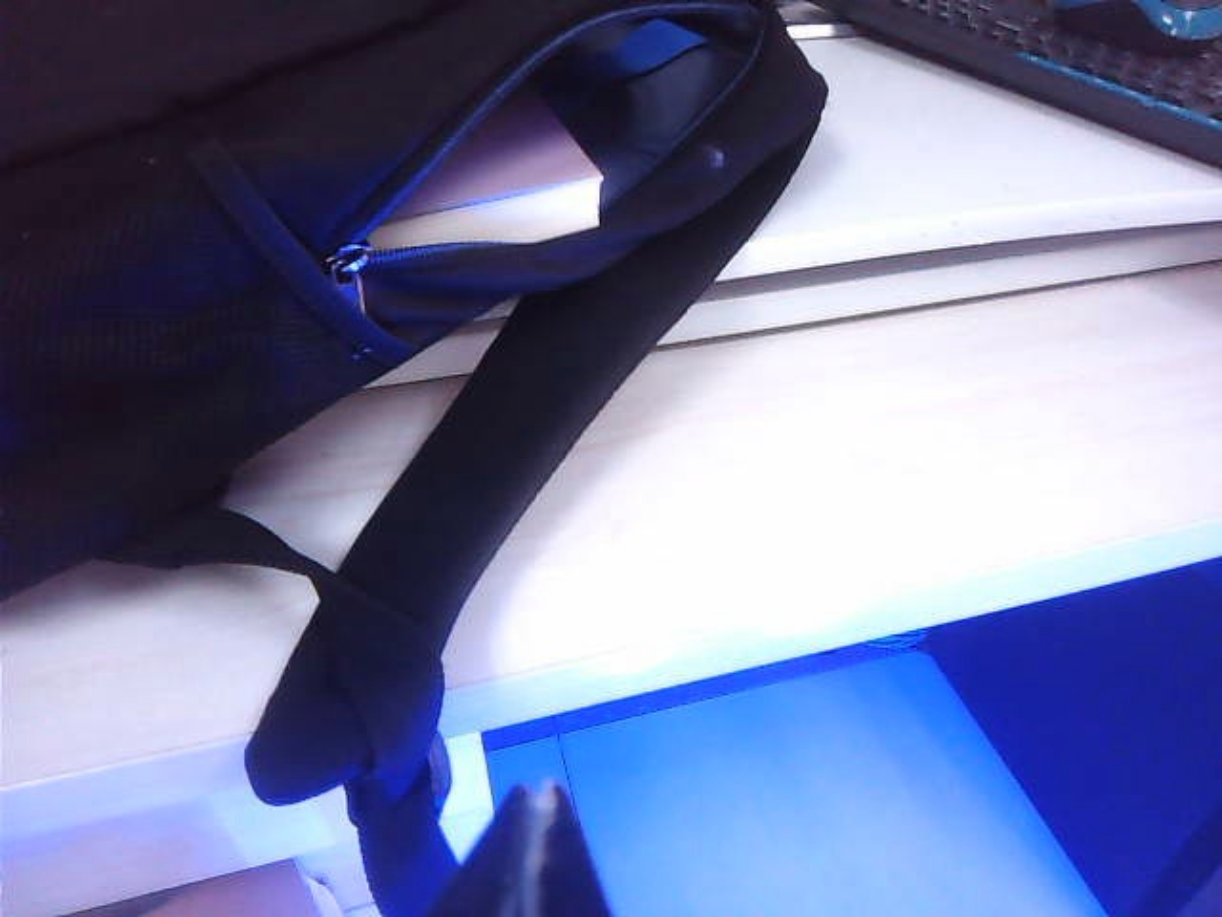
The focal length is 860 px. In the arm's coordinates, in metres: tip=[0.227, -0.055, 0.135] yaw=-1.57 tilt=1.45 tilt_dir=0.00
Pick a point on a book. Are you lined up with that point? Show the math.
Book: pixel (501, 161)
Where the gripper would land if it went straight down: below the picture
Offset right in the picture ≈ -0.040 m
Offset up in the picture ≈ 0.268 m
Picture right, in the arm's axes = (cos(yaw), sin(yaw)) = (cos(-1.57), sin(-1.57)) = (0.001, -1.000)
Picture up, in the arm's axes = (-sin(yaw), cos(yaw)) = (1.000, 0.001)
Move = offset right * picture right + offset up * picture up = -0.040 * (0.001, -1.000) + 0.268 * (1.000, 0.001) = (0.268, 0.040) m
Target = tip + move = (0.227, -0.055) + (0.268, 0.040) = (0.495, -0.015) m
Length of the move = sqrt(0.268^2 + 0.040^2) = 0.271 m
Lined up (within 0.02 m)? 0.271 >= 0.02, so no
